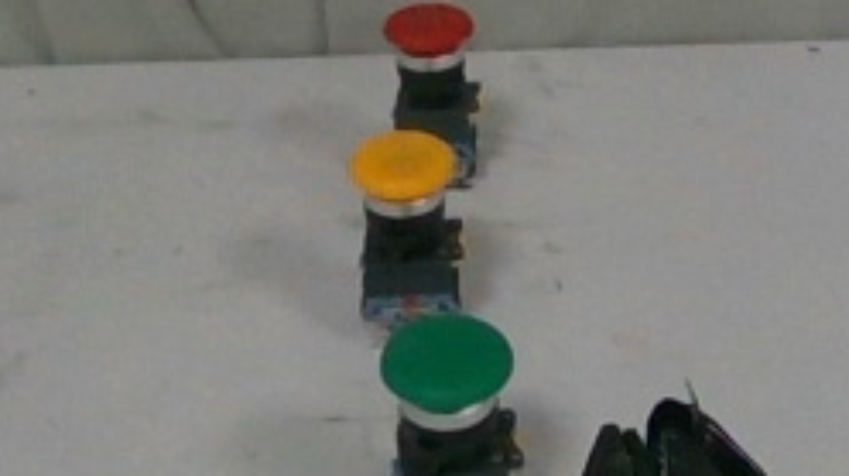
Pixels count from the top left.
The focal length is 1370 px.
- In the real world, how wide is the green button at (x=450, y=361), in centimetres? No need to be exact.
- Approximately 4 cm
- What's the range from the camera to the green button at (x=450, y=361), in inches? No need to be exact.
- Approximately 15 in
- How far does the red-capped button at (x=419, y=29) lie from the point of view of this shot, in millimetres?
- Approximately 573 mm
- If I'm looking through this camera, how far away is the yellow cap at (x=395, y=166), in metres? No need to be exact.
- Approximately 0.48 m
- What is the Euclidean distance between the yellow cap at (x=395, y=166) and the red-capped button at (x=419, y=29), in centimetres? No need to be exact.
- Approximately 10 cm
